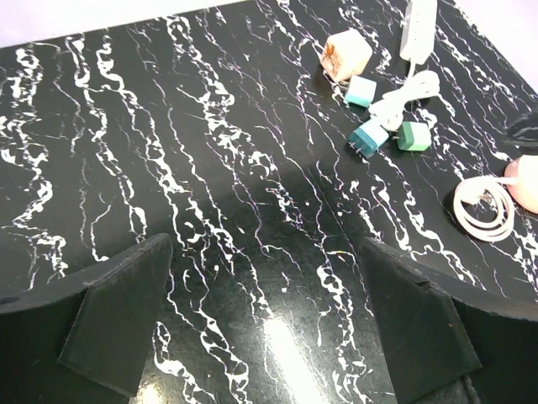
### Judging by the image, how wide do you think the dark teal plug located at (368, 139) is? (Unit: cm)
About 5.1 cm.

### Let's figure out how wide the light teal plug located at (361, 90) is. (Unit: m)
About 0.044 m.

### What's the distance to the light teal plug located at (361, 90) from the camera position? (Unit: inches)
About 20.9 in.

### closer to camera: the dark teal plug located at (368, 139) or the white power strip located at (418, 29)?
The dark teal plug.

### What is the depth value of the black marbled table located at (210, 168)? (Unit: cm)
About 46.8 cm.

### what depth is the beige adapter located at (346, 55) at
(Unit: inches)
About 20.4 in.

